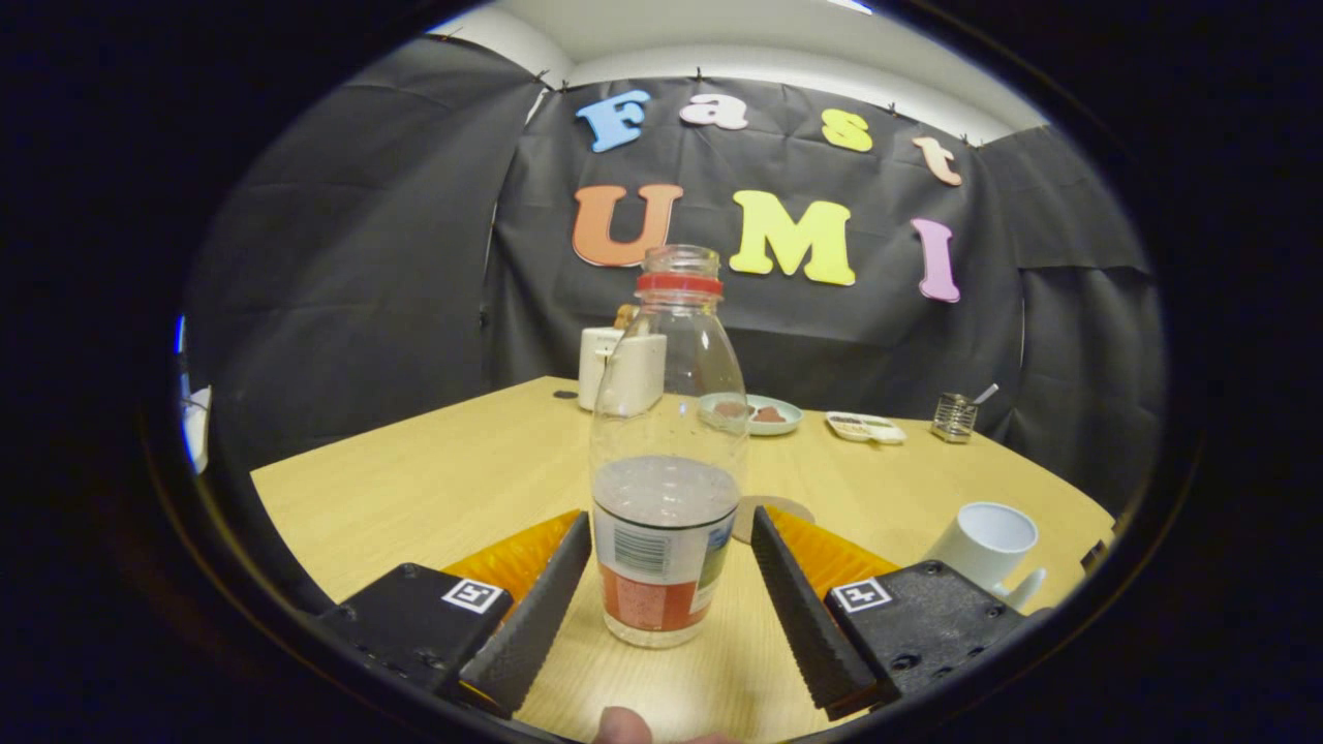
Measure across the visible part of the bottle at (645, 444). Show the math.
True size: about 5.6 cm
Opposite edges: (590, 442), (746, 450)
Apparent size = sqrt((746 - 590)^2 + (450 - 442)^2) = 156 px
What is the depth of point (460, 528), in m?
0.20
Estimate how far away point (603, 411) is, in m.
0.12
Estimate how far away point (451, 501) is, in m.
0.23
